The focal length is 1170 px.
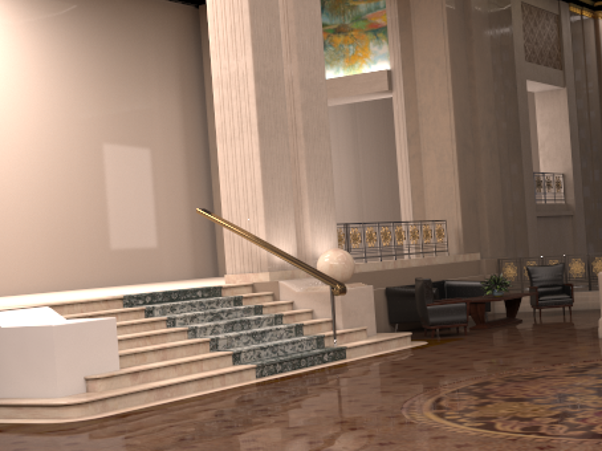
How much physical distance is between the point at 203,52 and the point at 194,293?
385 inches

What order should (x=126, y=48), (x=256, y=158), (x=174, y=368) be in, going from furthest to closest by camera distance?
(x=126, y=48) > (x=256, y=158) > (x=174, y=368)

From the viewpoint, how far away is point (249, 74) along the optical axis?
15.6m

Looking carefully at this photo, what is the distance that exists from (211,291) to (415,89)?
26.5 ft

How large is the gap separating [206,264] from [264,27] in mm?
8367

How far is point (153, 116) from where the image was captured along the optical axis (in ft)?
73.6

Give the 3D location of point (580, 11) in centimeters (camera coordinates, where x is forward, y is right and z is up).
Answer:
(2578, 624, 479)

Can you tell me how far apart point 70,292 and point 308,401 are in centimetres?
898

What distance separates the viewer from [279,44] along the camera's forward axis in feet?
52.8

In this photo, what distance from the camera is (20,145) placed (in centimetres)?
1971

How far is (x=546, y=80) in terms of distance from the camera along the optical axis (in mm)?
24056

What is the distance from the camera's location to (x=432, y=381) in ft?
36.0

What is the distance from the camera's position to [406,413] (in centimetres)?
908

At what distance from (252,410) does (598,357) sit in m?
3.98

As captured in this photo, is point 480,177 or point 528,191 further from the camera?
point 528,191

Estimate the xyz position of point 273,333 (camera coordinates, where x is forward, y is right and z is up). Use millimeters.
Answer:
(13882, -315, -1281)

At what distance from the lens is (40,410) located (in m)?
10.6

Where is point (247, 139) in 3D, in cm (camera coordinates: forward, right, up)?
(1567, -70, 113)

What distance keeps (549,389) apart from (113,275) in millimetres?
12687

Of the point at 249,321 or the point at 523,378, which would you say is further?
the point at 249,321

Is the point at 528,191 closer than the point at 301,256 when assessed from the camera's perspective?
No

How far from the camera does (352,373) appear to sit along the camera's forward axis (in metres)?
12.3

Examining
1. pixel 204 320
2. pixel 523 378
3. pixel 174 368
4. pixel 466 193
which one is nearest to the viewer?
pixel 523 378
